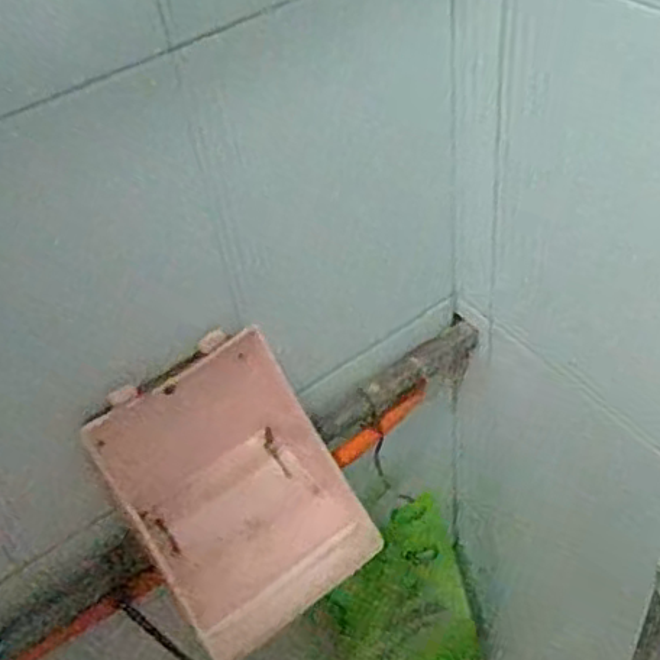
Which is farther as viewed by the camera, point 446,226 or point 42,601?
point 446,226

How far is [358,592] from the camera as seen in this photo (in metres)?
0.83

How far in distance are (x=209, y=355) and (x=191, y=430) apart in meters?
0.07

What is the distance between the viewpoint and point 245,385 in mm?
617

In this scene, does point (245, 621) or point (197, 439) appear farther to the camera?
point (197, 439)

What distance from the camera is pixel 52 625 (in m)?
0.61

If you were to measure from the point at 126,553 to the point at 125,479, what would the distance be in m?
0.08

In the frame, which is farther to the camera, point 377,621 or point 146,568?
point 377,621

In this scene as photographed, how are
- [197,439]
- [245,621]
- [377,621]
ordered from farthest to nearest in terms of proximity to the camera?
[377,621] > [197,439] > [245,621]

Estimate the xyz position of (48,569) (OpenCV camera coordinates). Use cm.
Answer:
(-19.6, 16.6, 58.6)

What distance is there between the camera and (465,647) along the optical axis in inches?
38.21

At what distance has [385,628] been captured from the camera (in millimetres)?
879

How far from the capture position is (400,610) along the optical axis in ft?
2.88

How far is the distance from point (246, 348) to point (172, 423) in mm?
74

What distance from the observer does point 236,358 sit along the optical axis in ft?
1.91

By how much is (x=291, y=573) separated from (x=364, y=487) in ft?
0.73

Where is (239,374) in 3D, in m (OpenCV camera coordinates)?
(-0.065, 0.032, 0.603)

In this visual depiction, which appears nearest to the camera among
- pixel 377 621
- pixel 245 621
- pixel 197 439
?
pixel 245 621

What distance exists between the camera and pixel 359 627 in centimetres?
85.2

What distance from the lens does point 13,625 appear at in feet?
1.92

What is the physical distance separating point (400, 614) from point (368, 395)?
0.31m

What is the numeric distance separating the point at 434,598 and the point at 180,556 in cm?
39.7

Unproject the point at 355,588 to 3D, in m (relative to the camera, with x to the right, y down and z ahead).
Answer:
(0.025, 0.253, 0.821)
